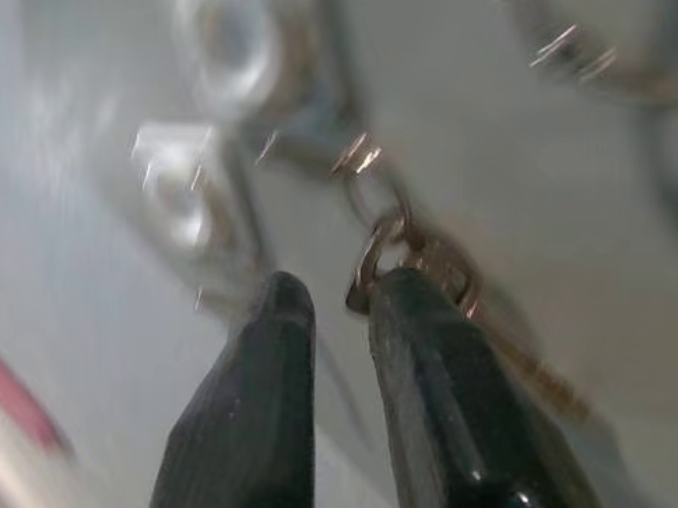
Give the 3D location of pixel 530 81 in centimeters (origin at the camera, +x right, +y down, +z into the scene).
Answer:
(2.9, -2.6, 8.8)

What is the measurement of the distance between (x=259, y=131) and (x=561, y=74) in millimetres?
70

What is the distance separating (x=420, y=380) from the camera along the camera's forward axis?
6.9 centimetres

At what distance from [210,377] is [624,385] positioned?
75mm

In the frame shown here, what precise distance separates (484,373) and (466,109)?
4.9 cm

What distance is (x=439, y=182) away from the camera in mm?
109

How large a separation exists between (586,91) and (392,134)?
36 mm

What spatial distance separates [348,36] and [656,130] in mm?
54

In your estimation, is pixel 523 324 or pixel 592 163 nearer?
pixel 592 163

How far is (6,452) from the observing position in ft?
2.375

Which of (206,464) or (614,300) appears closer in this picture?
(206,464)

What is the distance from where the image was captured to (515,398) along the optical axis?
6.6 cm

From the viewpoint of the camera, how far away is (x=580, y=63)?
3.25 inches

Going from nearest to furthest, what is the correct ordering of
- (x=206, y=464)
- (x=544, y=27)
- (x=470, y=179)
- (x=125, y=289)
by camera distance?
(x=206, y=464) < (x=544, y=27) < (x=470, y=179) < (x=125, y=289)

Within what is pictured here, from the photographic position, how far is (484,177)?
103 mm

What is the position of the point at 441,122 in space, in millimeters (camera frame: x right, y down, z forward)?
(18, -23, 102)

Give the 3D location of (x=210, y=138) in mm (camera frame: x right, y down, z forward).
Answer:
(-34, -30, 148)

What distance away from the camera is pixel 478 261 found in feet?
0.366

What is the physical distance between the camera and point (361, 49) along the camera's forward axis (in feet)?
0.345

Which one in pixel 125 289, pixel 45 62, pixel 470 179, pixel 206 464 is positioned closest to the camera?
pixel 206 464

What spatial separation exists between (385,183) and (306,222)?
1.14 inches

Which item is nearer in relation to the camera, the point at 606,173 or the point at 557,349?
the point at 606,173

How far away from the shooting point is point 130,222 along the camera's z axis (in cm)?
20.8
